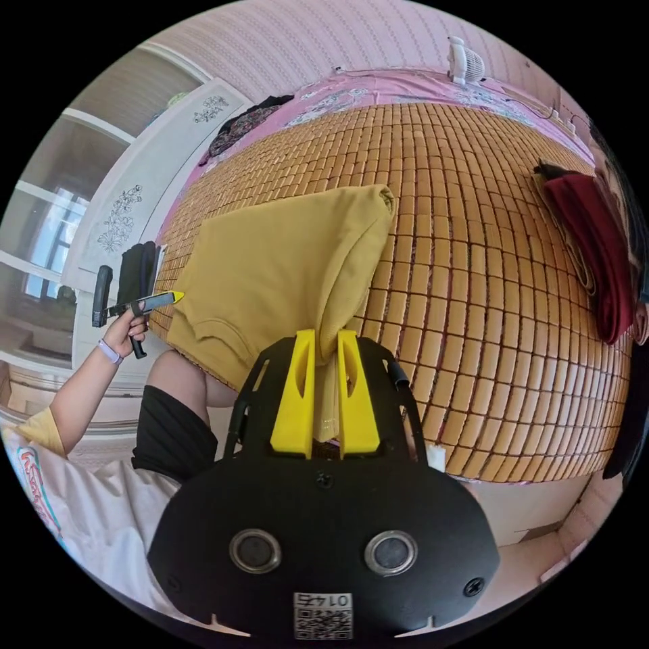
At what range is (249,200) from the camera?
17.82 inches

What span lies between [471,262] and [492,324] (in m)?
0.091

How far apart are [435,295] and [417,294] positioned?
0.026m

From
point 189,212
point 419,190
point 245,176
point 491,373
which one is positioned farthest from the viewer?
point 189,212

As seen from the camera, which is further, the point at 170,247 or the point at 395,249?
the point at 170,247

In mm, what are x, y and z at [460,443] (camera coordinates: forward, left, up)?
(189, -182, -153)

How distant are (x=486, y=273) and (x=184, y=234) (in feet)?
3.324

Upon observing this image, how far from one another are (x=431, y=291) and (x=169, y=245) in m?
1.132

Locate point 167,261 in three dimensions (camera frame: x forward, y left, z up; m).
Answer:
(0.667, 0.732, 0.318)

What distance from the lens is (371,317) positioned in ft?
0.869

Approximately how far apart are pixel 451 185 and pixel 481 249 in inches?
5.36

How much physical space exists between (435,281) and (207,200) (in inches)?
36.29

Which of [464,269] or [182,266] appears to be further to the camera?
[182,266]

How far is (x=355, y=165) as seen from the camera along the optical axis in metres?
0.324

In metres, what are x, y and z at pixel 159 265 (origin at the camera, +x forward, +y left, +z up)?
(0.707, 0.838, 0.329)

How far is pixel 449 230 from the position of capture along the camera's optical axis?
0.226 m

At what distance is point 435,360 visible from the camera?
0.222 m

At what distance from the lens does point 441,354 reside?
220 mm

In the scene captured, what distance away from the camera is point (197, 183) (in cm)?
79.5

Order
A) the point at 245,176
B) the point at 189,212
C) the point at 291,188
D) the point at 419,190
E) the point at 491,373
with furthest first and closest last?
the point at 189,212
the point at 245,176
the point at 291,188
the point at 419,190
the point at 491,373

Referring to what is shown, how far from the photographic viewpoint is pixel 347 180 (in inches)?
12.69

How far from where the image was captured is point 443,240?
23.0 cm
